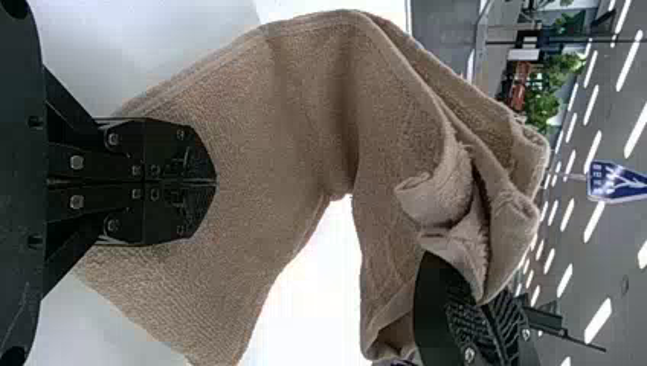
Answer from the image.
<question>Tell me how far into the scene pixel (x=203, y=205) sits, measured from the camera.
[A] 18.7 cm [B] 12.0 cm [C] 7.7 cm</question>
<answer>A</answer>
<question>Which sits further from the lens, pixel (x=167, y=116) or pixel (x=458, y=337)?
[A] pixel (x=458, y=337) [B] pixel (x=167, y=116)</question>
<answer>B</answer>
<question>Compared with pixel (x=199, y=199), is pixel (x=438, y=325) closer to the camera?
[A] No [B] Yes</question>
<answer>B</answer>
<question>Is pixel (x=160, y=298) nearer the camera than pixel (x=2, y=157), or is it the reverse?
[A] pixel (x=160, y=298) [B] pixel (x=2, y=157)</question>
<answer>B</answer>
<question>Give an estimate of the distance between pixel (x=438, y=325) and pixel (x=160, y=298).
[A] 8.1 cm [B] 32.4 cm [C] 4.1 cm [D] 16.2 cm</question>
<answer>D</answer>
